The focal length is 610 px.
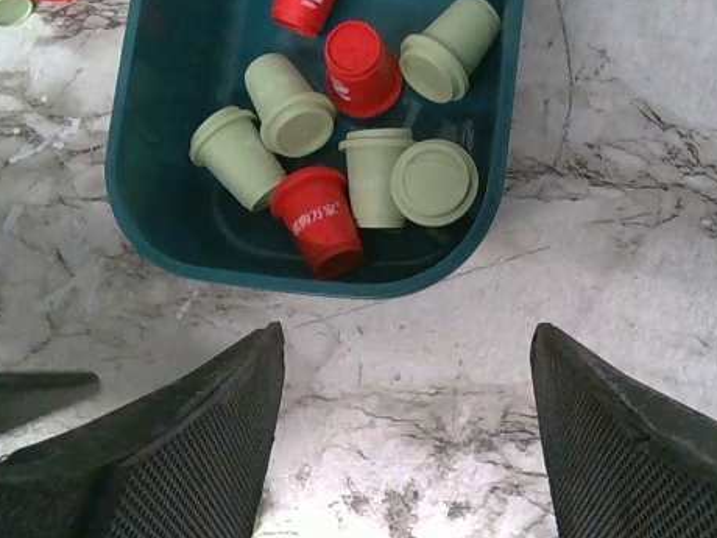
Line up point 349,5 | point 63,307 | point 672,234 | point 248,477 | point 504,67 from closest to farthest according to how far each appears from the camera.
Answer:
point 248,477
point 504,67
point 672,234
point 349,5
point 63,307

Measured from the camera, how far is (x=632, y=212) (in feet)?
0.892

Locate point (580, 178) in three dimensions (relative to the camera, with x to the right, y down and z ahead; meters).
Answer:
(0.104, -0.043, 0.279)

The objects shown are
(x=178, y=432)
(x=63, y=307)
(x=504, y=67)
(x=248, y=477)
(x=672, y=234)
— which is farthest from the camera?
(x=63, y=307)

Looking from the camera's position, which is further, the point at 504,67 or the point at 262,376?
the point at 504,67

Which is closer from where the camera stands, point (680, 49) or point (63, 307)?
point (680, 49)

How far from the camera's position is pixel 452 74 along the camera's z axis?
266 mm

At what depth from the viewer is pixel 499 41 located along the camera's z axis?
28.7 centimetres

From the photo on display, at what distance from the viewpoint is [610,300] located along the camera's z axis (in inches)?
10.64

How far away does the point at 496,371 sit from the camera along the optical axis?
0.279 m

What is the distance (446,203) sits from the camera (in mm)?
249

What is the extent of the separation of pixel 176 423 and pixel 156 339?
0.244 meters

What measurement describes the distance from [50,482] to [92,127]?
0.319 meters

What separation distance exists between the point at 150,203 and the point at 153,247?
3.0cm

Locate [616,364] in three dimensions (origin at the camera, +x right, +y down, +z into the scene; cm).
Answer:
(11.7, 4.3, 26.7)

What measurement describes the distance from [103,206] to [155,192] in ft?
0.239

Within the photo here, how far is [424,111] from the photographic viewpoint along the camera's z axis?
0.973ft

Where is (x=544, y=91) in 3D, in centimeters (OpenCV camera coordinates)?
(9.0, -8.6, 28.8)

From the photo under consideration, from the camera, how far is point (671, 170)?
0.270 m

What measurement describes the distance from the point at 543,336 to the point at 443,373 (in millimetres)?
153

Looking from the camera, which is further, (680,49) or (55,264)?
(55,264)

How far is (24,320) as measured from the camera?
13.48 inches
